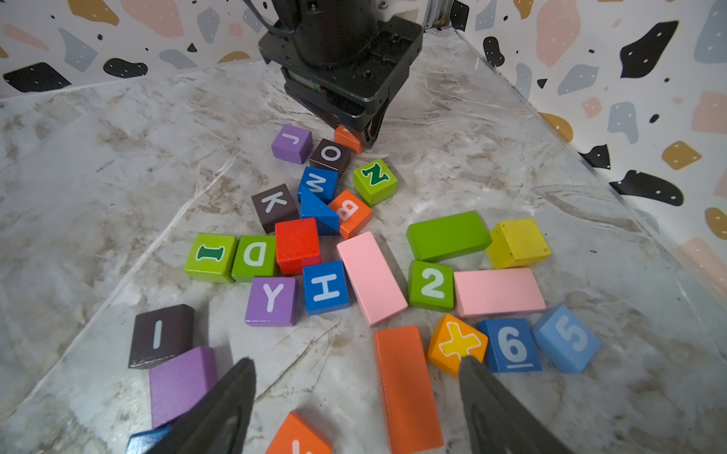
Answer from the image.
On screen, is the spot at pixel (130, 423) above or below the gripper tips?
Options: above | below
below
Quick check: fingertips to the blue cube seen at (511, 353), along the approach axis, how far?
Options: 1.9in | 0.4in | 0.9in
1.9in
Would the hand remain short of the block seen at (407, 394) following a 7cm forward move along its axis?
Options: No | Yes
No
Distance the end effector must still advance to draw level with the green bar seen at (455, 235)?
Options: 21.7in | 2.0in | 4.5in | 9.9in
4.5in
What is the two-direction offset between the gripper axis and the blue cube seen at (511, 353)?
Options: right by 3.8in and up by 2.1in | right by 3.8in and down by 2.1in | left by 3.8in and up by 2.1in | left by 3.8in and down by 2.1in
right by 3.8in and down by 2.1in
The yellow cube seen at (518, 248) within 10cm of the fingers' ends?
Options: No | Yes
No
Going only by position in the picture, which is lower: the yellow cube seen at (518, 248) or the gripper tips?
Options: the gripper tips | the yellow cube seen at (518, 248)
the gripper tips
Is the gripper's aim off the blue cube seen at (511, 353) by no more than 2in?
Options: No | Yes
No
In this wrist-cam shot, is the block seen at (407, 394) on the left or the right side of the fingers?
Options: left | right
right
